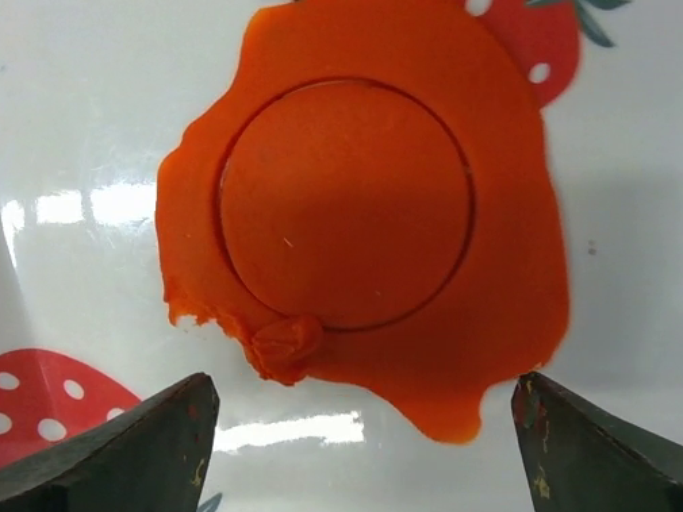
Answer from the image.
[request] Sweeping the gripper from the image's left edge toward its right edge, which object does it meet first, the dough or the wrapper?
[reply] the wrapper
[request] If the wrapper slides left in the image, does the sideways gap between it and the dough get smaller?
[reply] no
